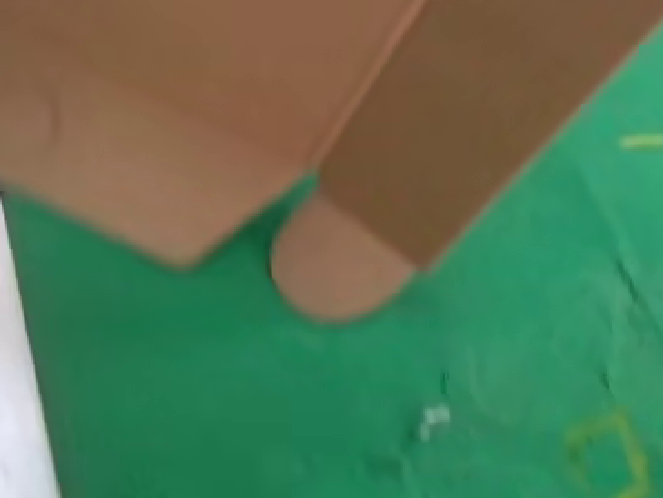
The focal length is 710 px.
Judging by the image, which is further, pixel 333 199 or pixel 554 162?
pixel 554 162

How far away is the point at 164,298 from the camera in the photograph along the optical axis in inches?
8.32

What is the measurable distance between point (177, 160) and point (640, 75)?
0.325m

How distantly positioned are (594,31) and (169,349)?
0.139 meters

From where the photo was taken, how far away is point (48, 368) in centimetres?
18.7

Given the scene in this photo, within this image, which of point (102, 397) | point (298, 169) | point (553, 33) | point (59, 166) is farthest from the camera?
point (298, 169)

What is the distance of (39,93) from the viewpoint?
220mm

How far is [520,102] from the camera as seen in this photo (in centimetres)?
18.0

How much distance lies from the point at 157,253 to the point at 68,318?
0.110 ft

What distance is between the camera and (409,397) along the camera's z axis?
0.237 metres

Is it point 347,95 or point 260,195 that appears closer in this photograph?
point 347,95

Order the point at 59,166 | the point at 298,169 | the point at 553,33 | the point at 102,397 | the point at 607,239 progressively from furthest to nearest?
the point at 607,239 > the point at 298,169 > the point at 59,166 > the point at 102,397 > the point at 553,33

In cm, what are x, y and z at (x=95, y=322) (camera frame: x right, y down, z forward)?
(-6.5, 2.0, 19.8)

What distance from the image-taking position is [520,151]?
18.9cm

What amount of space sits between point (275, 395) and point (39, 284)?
74 millimetres

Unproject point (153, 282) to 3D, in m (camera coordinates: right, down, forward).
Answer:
(-0.053, 0.010, 0.212)

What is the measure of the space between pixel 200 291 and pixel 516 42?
0.116 metres

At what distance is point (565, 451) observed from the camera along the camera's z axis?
25.8 cm

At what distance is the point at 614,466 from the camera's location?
266 mm

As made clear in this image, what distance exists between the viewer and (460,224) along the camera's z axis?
21.5cm

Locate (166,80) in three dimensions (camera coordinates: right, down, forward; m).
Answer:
(-0.051, -0.052, 0.224)

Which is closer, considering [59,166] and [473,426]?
[59,166]

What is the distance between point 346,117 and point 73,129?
84 mm
